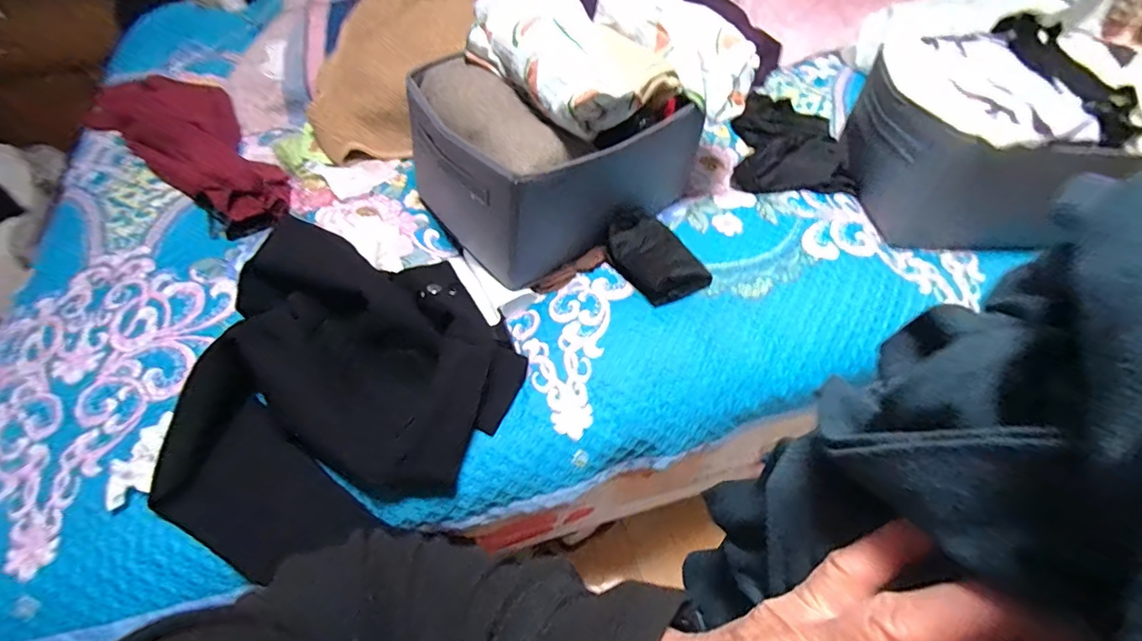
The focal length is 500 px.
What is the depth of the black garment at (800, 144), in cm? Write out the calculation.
Edges: (730, 179), (853, 179)
Physical size ~ 20.9 cm
Size in the image = 853 - 730 = 123 px
Distance from the camera = focal length * physical size / size in the image = 500 * 20.9 / 123 = 85.0 cm
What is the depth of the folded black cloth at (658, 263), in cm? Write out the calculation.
Edges: (616, 214), (695, 293)
Physical size ~ 15.5 cm
Size in the image = sqrt((695 - 616)**2 + (293 - 214)**2) = 112 px
Distance from the camera = focal length * physical size / size in the image = 500 * 15.5 / 112 = 69.2 cm
